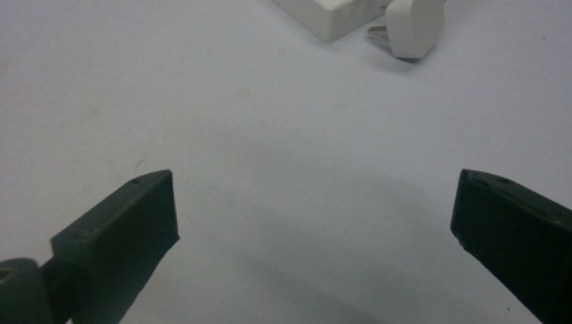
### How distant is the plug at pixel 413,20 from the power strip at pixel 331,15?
1.9 inches

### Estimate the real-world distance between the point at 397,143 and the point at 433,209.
Around 1.5 inches, point to point.

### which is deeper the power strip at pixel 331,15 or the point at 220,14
The point at 220,14 is the farther one.

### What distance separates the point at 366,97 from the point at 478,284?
Approximately 4.2 inches.

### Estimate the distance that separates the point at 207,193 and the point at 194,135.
Approximately 1.5 inches.

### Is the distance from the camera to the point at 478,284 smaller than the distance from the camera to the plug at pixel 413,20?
Yep.

